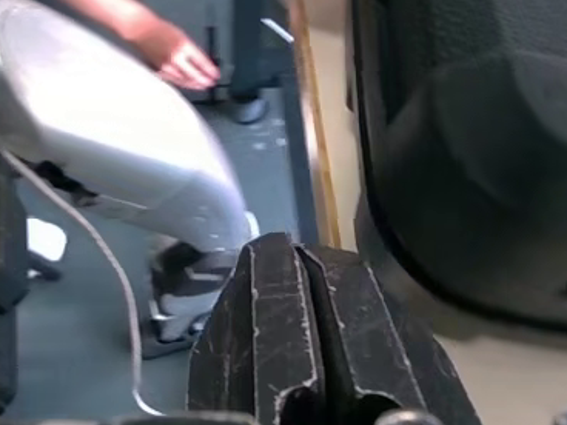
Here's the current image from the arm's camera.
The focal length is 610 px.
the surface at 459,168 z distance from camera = 0.109 m
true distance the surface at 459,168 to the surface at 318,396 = 0.060 m
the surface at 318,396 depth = 0.063 m
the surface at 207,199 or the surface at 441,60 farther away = The surface at 207,199
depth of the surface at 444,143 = 0.110 m
